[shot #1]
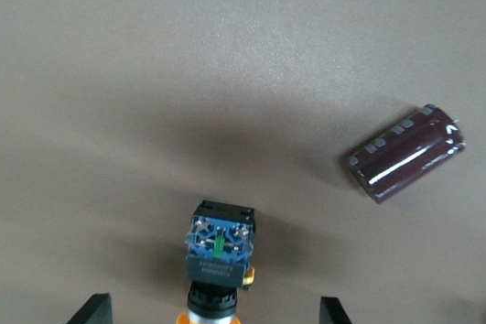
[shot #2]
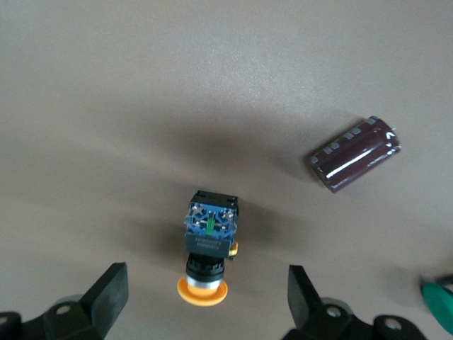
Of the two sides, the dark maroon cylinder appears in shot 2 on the right.
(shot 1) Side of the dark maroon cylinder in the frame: right.
